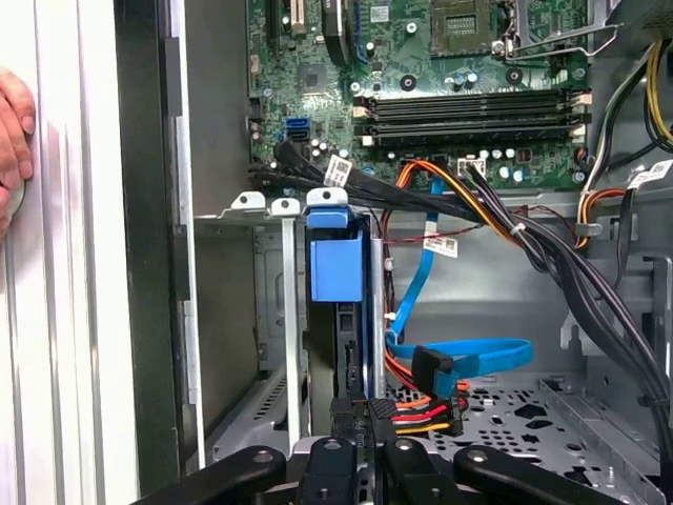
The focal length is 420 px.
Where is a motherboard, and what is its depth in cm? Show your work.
Pixel: (380, 84)
Edges: (249, 95), (589, 95)
Apparent size = 589 - 249 = 340 px
Real size ≈ 24.2 cm
Distance = focal length · real size / apparent size = 420 · 24.2 / 340 = 29.9 cm
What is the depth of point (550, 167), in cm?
30.0
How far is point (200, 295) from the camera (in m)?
0.229
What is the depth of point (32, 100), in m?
0.365
